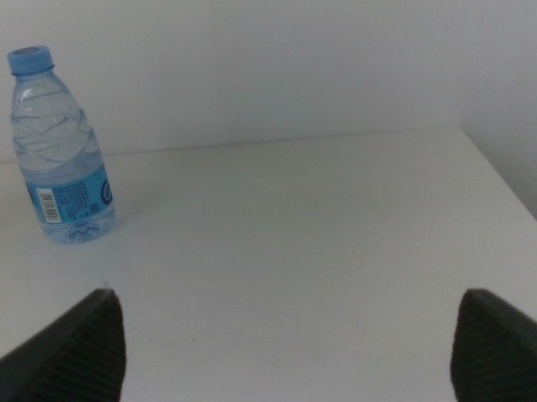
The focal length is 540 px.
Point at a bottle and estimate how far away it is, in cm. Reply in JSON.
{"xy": [55, 139], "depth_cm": 43.9}
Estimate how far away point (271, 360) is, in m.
0.336
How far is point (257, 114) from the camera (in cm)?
62.5
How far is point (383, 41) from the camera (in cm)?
58.4
